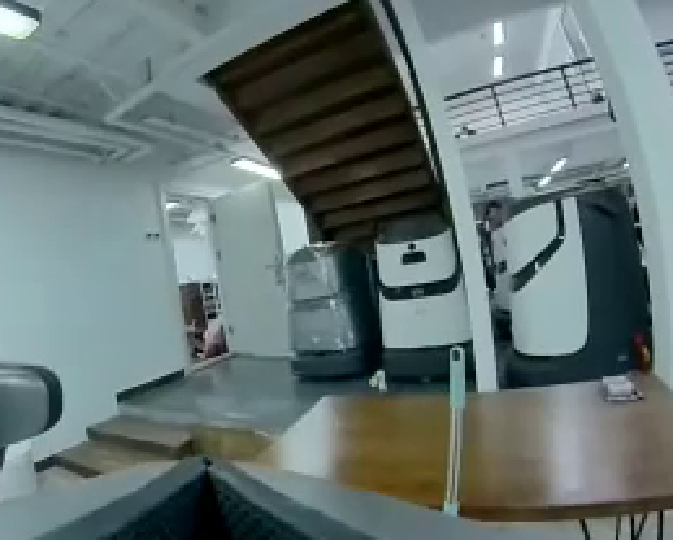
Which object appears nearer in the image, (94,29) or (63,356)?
(94,29)

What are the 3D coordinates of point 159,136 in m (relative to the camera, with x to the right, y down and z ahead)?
(-1.516, -1.217, 3.128)

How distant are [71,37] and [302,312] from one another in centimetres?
262.5

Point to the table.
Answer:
(565, 442)

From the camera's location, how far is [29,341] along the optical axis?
2191 mm

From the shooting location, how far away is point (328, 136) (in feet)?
10.246

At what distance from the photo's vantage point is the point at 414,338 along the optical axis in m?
2.735

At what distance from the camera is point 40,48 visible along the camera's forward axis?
170.7cm

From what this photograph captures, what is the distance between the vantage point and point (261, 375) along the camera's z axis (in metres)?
3.630

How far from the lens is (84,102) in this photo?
2.565 metres

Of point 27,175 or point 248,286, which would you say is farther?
point 248,286

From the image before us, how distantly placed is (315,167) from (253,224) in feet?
4.271

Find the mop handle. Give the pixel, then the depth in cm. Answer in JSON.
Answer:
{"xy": [456, 437], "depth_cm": 64.4}

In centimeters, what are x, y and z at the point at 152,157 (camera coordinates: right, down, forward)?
(-191.1, -123.6, 375.9)

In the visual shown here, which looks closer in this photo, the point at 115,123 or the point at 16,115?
the point at 16,115

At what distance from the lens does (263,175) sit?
4.687 m

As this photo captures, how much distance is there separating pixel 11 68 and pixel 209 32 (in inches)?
54.40

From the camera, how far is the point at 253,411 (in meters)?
2.583

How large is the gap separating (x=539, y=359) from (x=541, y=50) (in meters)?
6.723
